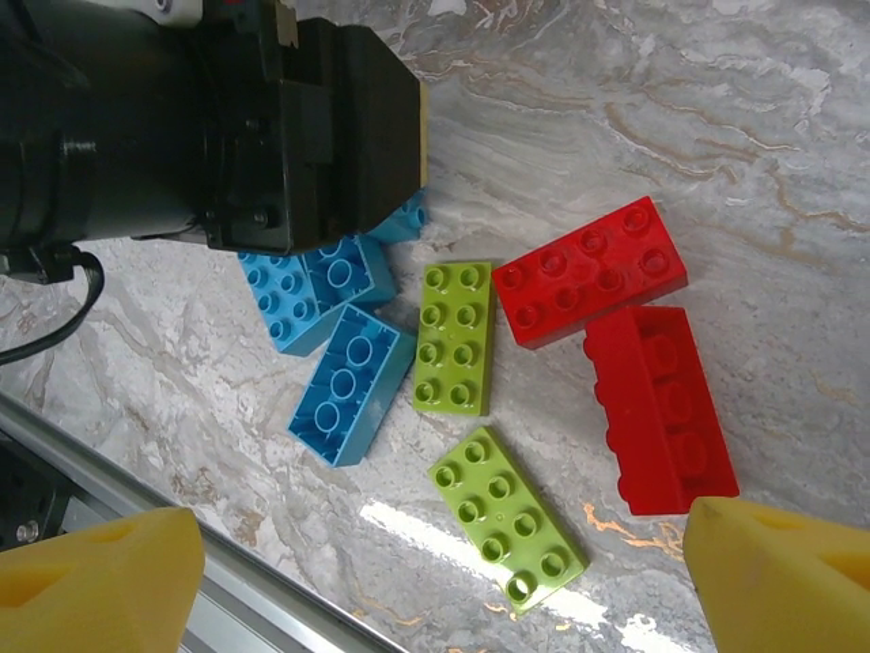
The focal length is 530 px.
Input: Any idea how wide the lime green lego near x=514, y=533 is? Answer in a sentence.
Output: From the image, the width of the lime green lego near x=514, y=533 is estimated at 3.1 cm.
Input: Is the blue brick near x=367, y=359 small enough across to fit a 2 cm opening?
Output: nope
Input: What distance is there between the red lego near x=617, y=261 and the lime green lego near x=514, y=533? Reply in plain English.
Output: Straight-line distance, the red lego near x=617, y=261 to the lime green lego near x=514, y=533: 10.5 cm.
Input: Let me know the depth of the red lego near x=617, y=261. Answer in a sentence.
Output: From where the picture was taken, the red lego near x=617, y=261 is about 18.7 cm away.
